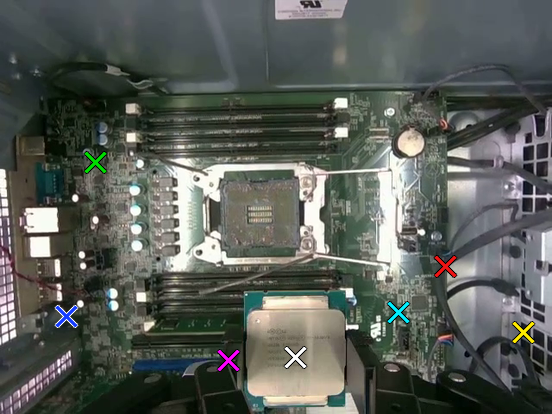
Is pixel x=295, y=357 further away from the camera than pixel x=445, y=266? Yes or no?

no

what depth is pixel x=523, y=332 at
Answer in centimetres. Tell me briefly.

The camera depth at pixel x=523, y=332 is 27.1 cm.

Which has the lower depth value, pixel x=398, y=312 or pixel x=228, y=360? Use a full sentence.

Measured from the camera, the closer of pixel x=398, y=312 and pixel x=228, y=360 is pixel x=228, y=360.

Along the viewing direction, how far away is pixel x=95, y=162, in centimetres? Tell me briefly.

The camera is separated from pixel x=95, y=162 by 26.1 cm.

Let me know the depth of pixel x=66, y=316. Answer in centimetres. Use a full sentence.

The estimated depth of pixel x=66, y=316 from the camera is 26.3 cm.

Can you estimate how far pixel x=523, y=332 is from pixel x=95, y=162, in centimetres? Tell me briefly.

Pixel x=95, y=162 and pixel x=523, y=332 are 36.4 cm apart.

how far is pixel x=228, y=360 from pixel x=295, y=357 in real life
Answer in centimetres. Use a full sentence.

The real-world distance between pixel x=295, y=357 and pixel x=228, y=360 is approximately 3.7 cm.

